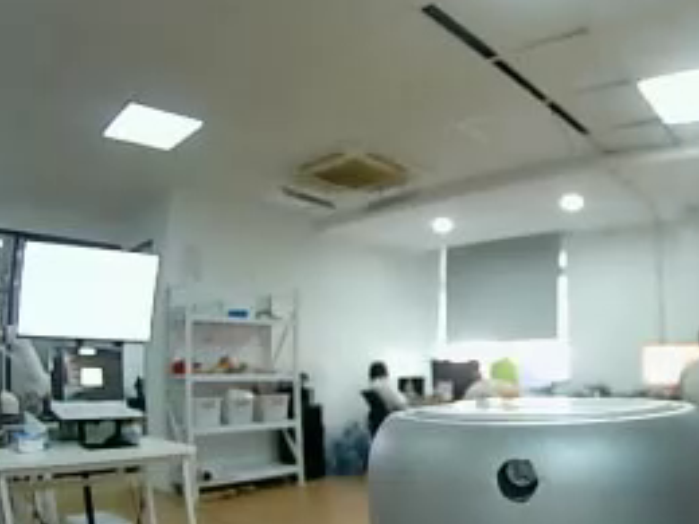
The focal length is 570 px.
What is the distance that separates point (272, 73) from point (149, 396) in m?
3.020

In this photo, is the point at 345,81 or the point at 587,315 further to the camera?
the point at 587,315

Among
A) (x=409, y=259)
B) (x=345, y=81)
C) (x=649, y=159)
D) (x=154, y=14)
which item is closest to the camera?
(x=154, y=14)

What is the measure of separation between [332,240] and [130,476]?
4074 millimetres

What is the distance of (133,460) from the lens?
1781mm

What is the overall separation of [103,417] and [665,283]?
449.1 centimetres

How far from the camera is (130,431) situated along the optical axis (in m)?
2.071

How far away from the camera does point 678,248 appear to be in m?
4.430

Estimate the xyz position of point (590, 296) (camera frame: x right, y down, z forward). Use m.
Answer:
(2.188, 0.304, 4.872)

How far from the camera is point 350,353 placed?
5.870 meters

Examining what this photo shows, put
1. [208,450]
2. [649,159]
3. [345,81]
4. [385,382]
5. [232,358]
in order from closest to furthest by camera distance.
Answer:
[345,81] < [649,159] < [208,450] < [232,358] < [385,382]

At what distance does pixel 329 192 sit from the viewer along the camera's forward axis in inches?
203.49

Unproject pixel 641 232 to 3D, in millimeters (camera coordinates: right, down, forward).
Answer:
(2600, -318, 4672)

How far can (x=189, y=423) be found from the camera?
4.309 metres

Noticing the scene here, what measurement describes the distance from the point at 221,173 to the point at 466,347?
9.553 feet

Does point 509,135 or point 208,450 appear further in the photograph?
point 208,450

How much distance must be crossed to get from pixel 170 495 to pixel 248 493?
68.5 cm

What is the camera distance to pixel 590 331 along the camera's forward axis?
4819 mm

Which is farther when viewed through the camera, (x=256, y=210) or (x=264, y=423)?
(x=256, y=210)

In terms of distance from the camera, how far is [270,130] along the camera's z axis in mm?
3920

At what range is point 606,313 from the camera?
15.591ft

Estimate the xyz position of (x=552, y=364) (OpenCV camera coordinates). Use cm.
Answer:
(186.7, 94.8, 497.4)

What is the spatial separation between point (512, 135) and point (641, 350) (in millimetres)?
2319
